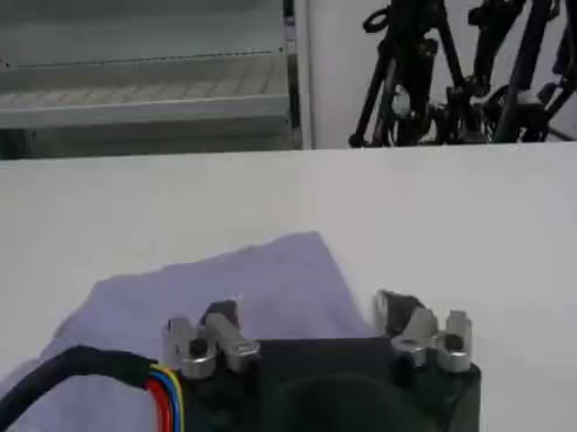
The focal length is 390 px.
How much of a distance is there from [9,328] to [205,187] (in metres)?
0.178

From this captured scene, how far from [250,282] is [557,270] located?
19.3 cm

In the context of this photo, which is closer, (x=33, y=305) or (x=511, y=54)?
(x=33, y=305)

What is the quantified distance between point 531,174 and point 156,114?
26.91 inches

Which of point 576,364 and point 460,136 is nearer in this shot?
point 576,364

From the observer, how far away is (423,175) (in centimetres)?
34.5

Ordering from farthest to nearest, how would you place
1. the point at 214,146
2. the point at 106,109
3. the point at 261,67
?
the point at 214,146
the point at 261,67
the point at 106,109

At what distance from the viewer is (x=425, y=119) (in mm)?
796

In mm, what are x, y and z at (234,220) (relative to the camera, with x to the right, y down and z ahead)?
(-42, 3, 309)

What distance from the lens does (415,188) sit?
0.327m

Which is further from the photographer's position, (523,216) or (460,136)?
(460,136)

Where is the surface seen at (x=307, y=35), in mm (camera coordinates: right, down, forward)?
(50, -467, 1013)

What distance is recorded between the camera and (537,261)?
0.243 meters

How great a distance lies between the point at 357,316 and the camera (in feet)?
0.710

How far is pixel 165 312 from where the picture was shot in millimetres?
231

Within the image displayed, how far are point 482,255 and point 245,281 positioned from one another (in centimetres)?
15.7

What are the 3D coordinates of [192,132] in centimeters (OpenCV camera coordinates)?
(-28.2, -24.6, 116.1)

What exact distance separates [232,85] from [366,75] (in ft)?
1.381

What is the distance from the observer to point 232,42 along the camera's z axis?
1067 millimetres

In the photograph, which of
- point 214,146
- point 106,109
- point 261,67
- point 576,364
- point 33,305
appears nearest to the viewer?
point 576,364

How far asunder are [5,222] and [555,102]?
124.7cm

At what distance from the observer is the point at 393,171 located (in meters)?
0.353

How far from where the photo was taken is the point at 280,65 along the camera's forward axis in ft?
3.158
